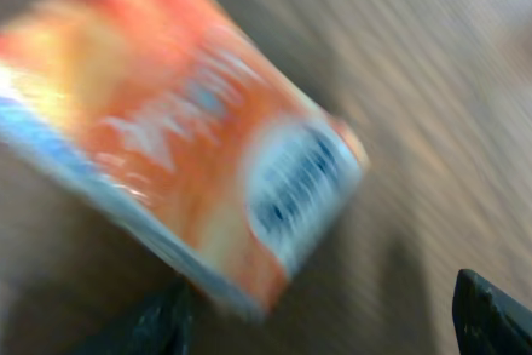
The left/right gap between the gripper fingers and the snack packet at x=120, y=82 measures 3.8 centimetres to the left.
